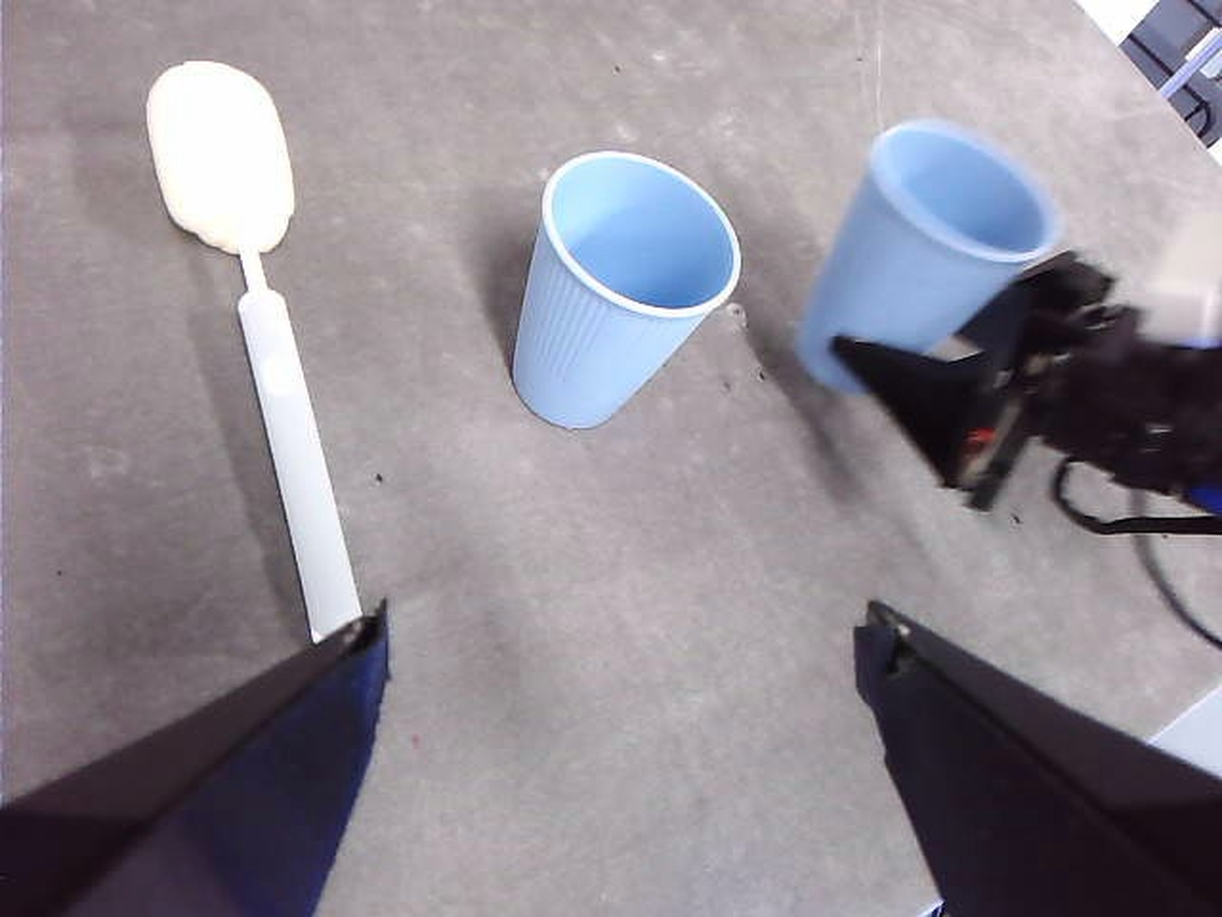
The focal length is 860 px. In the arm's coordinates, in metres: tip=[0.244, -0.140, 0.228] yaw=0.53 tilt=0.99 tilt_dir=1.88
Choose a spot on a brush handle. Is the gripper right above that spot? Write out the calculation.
Brush handle: at (308, 495)
Where the gripper would land: (423, 871)
Error right in the picture ≈ -0.064 m
Error up in the picture ≈ 0.126 m
Picture right, in the arm's axes = (cos(yaw), sin(yaw)) = (cos(0.53), sin(0.53)) = (0.863, 0.506)
Picture up, in the arm's axes = (-sin(yaw), cos(yaw)) = (-0.506, 0.863)
Move = error right · picture right + error up · picture up = -0.064 · (0.863, 0.506) + 0.126 · (-0.506, 0.863) = (-0.119, 0.076) m
Target = tip + move = (0.244, -0.140) + (-0.119, 0.076) = (0.125, -0.064) m
Length of the move = √((-0.119)² + 0.076²) = 0.141 m
Lined up (within 0.02 m)? 0.141 ≥ 0.02, so no
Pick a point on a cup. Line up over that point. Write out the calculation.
Cup: at (634, 258)
Where the gripper would land: (423, 871)
Error right in the picture ≈ 0.053 m
Error up in the picture ≈ 0.251 m
Picture right, in the arm's axes = (cos(yaw), sin(yaw)) = (cos(0.53), sin(0.53)) = (0.863, 0.506)
Picture up, in the arm's axes = (-sin(yaw), cos(yaw)) = (-0.506, 0.863)
Move = error right · picture right + error up · picture up = 0.053 · (0.863, 0.506) + 0.251 · (-0.506, 0.863) = (-0.081, 0.243) m
Target = tip + move = (0.244, -0.140) + (-0.081, 0.243) = (0.163, 0.103) m
Length of the move = √((-0.081)² + 0.243²) = 0.256 m
Lined up before the move (within 0.02 m)? 0.256 ≥ 0.02, so no
